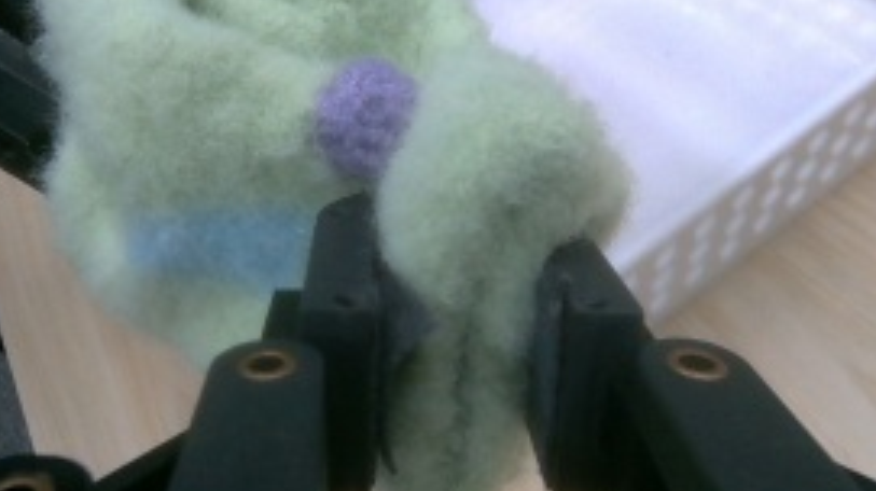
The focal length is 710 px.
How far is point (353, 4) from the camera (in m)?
0.088
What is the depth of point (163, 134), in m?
0.088
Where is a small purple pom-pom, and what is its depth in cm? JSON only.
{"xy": [366, 98], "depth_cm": 8.1}
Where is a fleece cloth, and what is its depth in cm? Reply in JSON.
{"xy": [282, 75], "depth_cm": 8.4}
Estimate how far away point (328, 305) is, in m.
0.066
